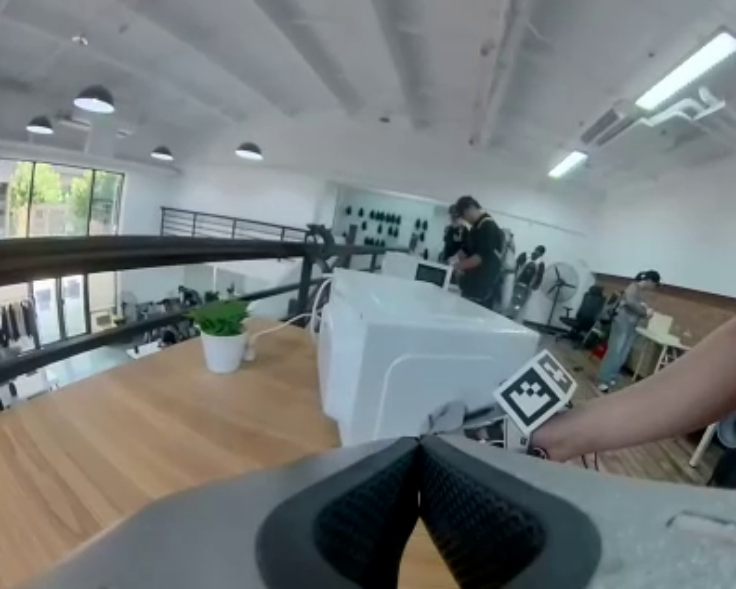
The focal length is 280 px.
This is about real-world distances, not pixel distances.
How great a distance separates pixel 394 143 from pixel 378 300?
18.135ft

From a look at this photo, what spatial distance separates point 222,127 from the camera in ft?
19.205

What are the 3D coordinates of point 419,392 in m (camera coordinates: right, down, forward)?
(0.070, 0.141, 0.382)

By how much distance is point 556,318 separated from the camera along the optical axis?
4.569 m

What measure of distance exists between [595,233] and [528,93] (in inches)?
118.86

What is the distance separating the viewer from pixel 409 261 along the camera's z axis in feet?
8.031

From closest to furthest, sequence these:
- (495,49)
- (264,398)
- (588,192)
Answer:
1. (264,398)
2. (495,49)
3. (588,192)

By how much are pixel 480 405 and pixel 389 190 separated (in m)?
5.348

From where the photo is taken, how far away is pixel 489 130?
3.994 m

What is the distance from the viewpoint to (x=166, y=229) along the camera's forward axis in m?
6.256

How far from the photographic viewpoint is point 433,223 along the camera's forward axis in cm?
537.8

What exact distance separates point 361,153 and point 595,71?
13.850 feet

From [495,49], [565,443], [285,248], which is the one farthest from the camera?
[495,49]

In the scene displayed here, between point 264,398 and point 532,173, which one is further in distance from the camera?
point 532,173

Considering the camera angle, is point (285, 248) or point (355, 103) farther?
point (355, 103)

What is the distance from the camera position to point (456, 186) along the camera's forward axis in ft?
16.188

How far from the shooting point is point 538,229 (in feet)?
15.043

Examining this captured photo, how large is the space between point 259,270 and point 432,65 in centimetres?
454.2

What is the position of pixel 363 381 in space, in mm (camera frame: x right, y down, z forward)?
(-8, 114, 363)

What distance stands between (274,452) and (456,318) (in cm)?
37.0

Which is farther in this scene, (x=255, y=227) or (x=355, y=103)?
(x=255, y=227)

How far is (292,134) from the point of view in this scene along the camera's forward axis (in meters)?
5.587

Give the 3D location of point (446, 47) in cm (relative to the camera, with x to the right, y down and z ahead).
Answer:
(82.1, -299.2, 266.0)
